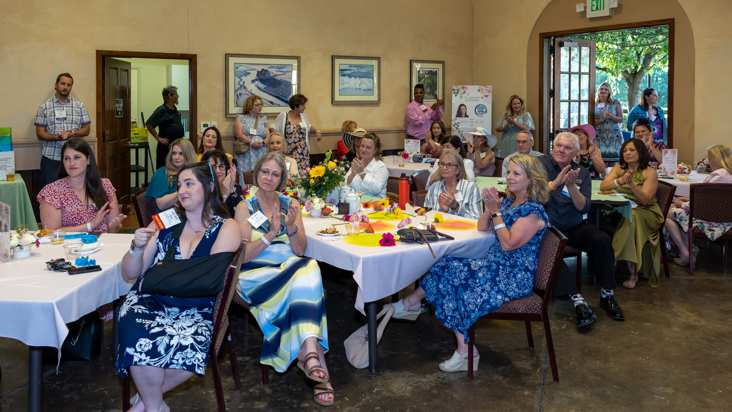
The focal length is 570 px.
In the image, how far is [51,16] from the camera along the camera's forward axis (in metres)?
7.14

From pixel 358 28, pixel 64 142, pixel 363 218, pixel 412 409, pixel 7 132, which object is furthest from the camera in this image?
pixel 358 28

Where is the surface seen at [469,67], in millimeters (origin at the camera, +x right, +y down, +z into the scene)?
(1928, -2597, 10750)

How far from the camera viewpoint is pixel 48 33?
715 cm

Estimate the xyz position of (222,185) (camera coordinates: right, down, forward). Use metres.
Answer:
(-1.10, -0.16, 4.40)

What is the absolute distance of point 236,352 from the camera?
12.1 ft

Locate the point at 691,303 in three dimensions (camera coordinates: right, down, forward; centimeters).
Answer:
(260, 78, 459)

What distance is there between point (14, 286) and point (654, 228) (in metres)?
4.85

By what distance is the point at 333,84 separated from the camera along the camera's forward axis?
934 cm

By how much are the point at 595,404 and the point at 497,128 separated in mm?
7208

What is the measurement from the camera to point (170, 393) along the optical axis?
309 cm

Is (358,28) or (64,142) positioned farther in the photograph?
(358,28)

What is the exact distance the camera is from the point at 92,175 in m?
3.87

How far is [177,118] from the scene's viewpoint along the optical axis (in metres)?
8.55

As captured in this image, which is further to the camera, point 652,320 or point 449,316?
point 652,320

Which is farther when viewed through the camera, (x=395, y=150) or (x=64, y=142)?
(x=395, y=150)

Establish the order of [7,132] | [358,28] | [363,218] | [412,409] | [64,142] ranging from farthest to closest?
[358,28] → [64,142] → [7,132] → [363,218] → [412,409]

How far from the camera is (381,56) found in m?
9.80

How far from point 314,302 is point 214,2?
6.41m

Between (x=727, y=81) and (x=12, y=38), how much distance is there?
919 centimetres

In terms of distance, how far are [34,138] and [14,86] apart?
0.66 meters

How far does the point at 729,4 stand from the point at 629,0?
1.29m

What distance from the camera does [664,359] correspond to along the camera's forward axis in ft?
11.7
